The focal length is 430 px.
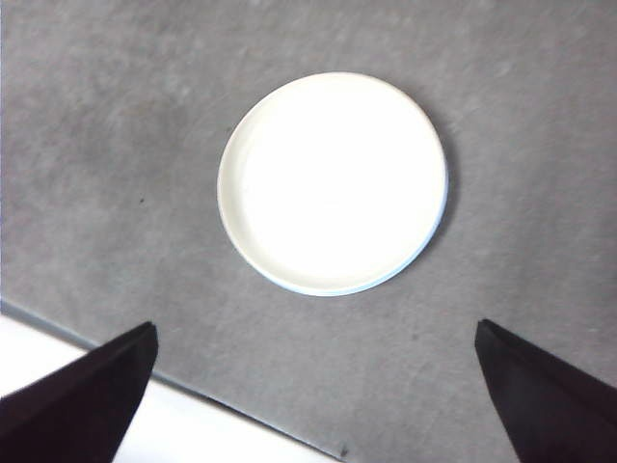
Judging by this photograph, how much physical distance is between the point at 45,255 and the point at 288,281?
0.966 ft

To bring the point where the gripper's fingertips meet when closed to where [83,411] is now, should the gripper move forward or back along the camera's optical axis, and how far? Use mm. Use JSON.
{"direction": "back", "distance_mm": 33}

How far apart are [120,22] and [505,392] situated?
0.617 metres

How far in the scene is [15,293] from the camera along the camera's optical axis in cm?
47.8

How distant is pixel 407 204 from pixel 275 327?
0.530ft

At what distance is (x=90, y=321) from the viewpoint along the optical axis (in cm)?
44.2

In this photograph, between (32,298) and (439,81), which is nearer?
(439,81)

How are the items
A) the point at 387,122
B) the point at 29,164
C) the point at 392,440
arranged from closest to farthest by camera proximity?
the point at 392,440
the point at 387,122
the point at 29,164

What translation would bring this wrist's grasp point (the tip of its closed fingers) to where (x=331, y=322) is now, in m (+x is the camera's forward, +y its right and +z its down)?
(0.253, 0.012, 0.051)

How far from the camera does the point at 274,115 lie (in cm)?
42.8

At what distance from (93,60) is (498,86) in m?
0.477

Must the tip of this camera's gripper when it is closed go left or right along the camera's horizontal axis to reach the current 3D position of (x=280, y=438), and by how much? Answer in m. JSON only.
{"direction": "left", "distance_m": 0.031}

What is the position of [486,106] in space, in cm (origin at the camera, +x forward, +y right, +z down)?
(39.5, 15.4, -11.2)

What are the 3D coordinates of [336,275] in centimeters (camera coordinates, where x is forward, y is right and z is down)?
(38.0, 1.8, 4.0)

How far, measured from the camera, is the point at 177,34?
1.714 feet

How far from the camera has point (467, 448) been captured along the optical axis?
0.323 metres

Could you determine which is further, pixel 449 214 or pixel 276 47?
pixel 276 47

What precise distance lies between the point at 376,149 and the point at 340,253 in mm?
103

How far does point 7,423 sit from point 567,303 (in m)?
0.356

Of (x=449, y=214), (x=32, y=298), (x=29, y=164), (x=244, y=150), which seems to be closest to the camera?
(x=449, y=214)

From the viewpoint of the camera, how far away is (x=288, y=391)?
37.0cm

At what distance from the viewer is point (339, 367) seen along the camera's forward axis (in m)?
0.364

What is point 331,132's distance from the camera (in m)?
0.424

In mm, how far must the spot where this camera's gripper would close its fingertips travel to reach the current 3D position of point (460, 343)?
256

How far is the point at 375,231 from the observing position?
38.9 centimetres

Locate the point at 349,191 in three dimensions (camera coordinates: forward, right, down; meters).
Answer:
(0.406, 0.031, -0.036)

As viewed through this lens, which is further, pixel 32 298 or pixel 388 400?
pixel 32 298
